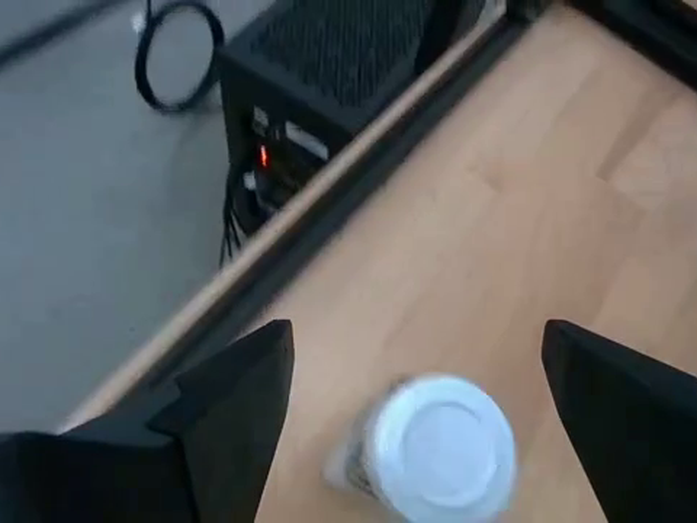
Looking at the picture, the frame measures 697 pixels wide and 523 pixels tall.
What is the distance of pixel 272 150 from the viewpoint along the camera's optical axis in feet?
2.639

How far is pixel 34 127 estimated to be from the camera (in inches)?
48.20

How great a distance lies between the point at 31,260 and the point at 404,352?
1114 millimetres

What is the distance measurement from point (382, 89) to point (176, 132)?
2.581ft

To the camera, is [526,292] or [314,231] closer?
[314,231]

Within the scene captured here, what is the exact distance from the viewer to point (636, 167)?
343mm

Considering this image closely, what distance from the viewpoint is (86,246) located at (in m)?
1.121

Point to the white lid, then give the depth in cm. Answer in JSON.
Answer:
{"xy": [443, 443], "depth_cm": 13.7}

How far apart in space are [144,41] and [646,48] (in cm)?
98.8

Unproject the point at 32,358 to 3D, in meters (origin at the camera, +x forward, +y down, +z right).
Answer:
(1.007, 0.202, -0.657)

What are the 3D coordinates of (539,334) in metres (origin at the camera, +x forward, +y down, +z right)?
(0.275, 0.044, 0.115)

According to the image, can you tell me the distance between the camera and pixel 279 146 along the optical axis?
2.559ft

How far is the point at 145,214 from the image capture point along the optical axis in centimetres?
117.5

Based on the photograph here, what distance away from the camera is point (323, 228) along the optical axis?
267mm

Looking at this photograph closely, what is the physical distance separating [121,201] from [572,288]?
1.138 metres

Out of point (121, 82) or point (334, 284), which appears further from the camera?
point (121, 82)

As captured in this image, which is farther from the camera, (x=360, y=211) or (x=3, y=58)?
(x=3, y=58)

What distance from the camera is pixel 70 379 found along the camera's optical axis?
100.1cm
